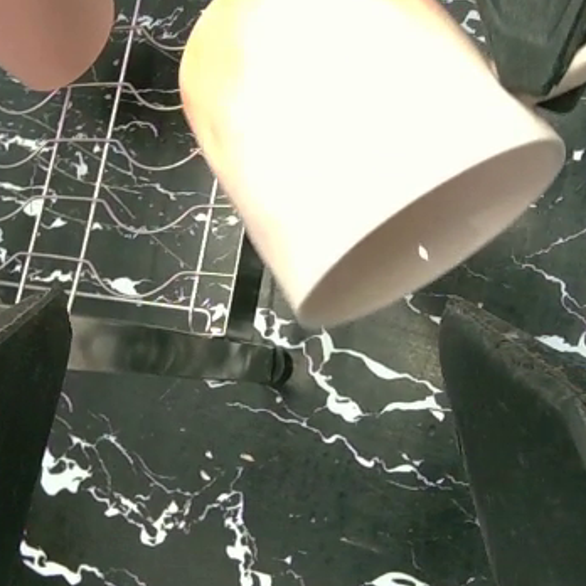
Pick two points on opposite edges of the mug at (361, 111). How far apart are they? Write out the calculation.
Actual size: about 7.9 cm
Endpoints: (223, 185), (479, 50)
Apparent size = sqrt((479 - 223)^2 + (185 - 50)^2) = 289 px
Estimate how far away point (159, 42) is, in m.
0.467
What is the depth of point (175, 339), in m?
0.279
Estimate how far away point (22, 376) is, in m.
0.121
